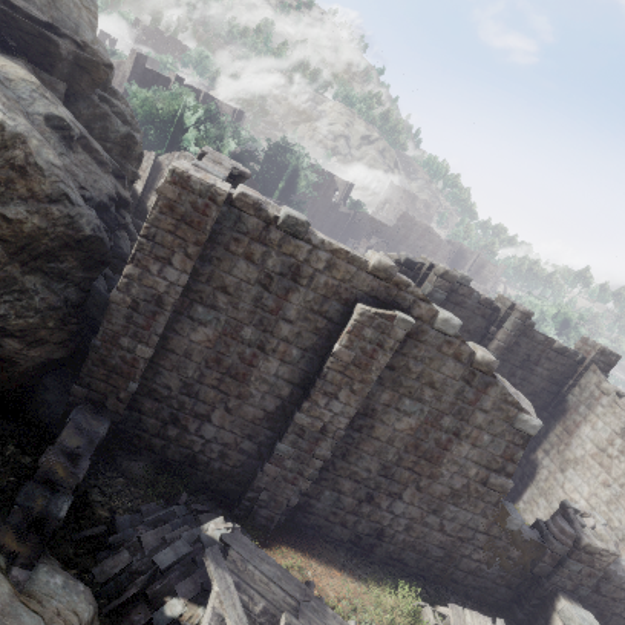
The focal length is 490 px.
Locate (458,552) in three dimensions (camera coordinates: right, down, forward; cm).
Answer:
(420, 692, 1466)

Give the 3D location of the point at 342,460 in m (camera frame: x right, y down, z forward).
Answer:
(0.75, 3.87, 13.12)

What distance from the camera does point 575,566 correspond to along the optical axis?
48.4 feet

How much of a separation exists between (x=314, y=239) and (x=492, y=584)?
39.1ft

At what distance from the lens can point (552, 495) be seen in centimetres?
2236

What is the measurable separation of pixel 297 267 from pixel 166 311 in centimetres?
313

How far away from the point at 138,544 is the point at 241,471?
338 centimetres

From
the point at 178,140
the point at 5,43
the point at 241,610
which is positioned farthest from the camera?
the point at 178,140

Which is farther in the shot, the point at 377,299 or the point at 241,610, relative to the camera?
the point at 377,299

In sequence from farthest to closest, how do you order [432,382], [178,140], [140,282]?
[178,140], [432,382], [140,282]

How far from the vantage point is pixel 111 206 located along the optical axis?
14911 millimetres

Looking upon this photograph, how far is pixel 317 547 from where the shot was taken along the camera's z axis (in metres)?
13.6

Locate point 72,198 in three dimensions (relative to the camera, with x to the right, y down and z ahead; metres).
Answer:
(-5.29, -2.52, 10.46)

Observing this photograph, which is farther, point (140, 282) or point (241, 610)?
point (140, 282)

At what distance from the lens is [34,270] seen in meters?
10.4

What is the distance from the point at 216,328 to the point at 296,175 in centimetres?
4948

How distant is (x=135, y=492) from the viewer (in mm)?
11796

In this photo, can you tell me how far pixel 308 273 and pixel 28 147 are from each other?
638cm

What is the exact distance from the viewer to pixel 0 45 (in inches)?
595

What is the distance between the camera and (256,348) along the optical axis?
38.5 feet

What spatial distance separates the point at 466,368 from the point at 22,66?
15.2 metres

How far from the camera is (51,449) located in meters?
9.65

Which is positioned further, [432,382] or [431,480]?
[431,480]
